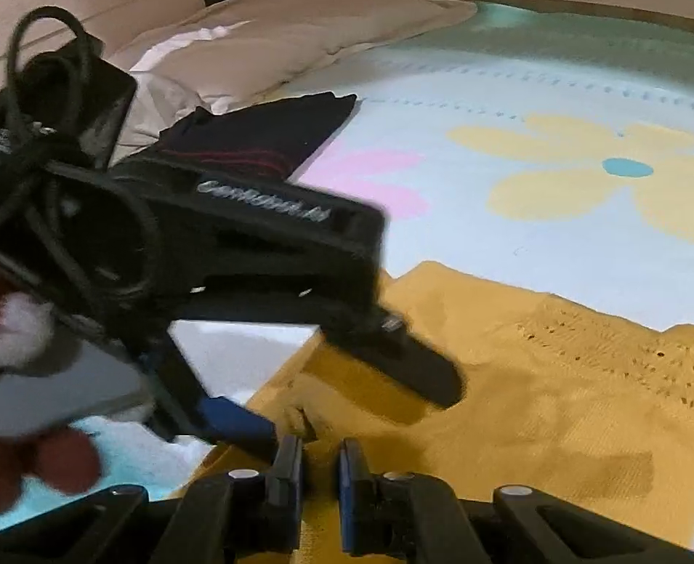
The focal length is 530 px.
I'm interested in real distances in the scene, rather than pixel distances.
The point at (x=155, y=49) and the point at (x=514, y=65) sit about 0.56 m from each other.
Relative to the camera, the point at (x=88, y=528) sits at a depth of 0.07 m.
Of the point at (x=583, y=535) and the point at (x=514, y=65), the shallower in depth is the point at (x=583, y=535).
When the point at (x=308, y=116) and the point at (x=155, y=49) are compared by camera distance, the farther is the point at (x=155, y=49).
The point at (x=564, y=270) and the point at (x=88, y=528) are 0.34 m apart.
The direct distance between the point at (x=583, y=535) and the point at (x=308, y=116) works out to 0.61 m.
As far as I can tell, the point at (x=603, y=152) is 0.48 m from the camera.
